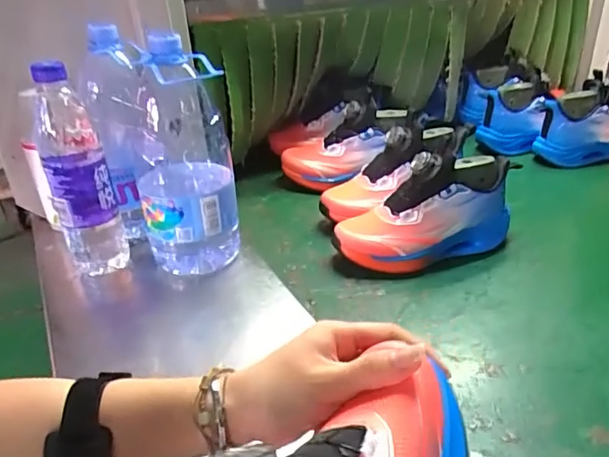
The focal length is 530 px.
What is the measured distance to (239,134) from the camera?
85.3cm

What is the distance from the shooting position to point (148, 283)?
0.641 meters

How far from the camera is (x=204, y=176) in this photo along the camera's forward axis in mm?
643

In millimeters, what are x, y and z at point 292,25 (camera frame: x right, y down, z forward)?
(-17, -307, 828)

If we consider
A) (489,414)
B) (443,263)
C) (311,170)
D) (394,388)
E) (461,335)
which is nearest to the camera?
(394,388)

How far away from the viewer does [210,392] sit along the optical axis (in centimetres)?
31.0

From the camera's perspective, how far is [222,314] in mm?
570

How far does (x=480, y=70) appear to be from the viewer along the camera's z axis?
3.340 ft

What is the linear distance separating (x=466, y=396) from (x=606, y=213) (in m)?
0.463

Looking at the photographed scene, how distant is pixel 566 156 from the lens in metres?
0.875

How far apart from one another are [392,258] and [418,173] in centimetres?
10.6

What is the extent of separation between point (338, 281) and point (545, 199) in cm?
38.1

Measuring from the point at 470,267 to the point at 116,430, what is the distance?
0.468 m

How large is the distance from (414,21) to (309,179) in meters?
0.327

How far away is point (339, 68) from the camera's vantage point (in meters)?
0.936

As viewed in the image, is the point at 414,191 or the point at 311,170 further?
the point at 311,170

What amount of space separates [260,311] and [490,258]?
30.6 centimetres

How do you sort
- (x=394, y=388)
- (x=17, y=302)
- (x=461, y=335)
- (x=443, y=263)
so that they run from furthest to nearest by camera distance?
(x=17, y=302) > (x=443, y=263) > (x=461, y=335) > (x=394, y=388)

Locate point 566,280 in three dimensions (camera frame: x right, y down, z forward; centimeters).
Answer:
(31.0, 6.2, 61.6)

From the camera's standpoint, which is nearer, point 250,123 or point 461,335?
point 461,335

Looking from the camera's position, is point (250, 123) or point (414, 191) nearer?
point (414, 191)

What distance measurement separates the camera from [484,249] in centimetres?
67.5

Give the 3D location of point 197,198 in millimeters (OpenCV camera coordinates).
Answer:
(-111, -30, 556)
